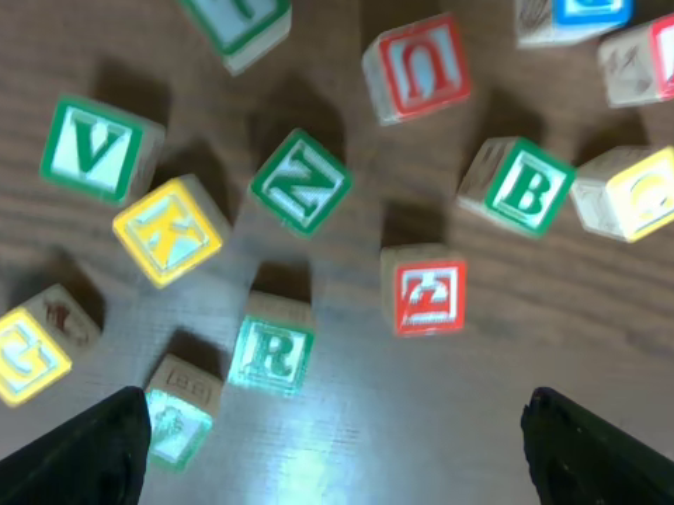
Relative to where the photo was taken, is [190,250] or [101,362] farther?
[101,362]

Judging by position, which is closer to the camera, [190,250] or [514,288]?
[190,250]

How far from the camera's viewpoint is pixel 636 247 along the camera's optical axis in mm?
224

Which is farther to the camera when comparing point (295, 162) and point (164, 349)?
point (164, 349)

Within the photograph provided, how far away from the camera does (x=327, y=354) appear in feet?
0.713

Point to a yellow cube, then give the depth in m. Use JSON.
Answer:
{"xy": [648, 195], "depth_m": 0.186}

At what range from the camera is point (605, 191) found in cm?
18.6

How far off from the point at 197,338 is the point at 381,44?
14.7cm

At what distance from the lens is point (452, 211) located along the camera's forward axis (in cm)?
20.9

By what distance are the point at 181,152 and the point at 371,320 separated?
11.3cm

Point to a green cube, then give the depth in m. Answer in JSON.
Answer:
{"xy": [180, 413], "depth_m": 0.186}

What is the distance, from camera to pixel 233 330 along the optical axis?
0.688 feet

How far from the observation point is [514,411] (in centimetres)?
23.6

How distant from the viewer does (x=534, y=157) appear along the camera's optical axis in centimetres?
17.7

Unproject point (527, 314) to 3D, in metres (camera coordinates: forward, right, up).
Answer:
(0.225, 0.094, -0.031)

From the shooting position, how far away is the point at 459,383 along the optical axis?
0.229 metres

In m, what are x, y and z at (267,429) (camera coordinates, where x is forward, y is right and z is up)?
(0.222, -0.034, -0.087)

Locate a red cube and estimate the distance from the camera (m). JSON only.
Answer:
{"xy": [426, 298], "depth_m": 0.184}

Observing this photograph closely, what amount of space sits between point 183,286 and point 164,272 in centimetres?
3.3

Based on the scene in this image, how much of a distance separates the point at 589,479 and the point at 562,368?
0.183 metres
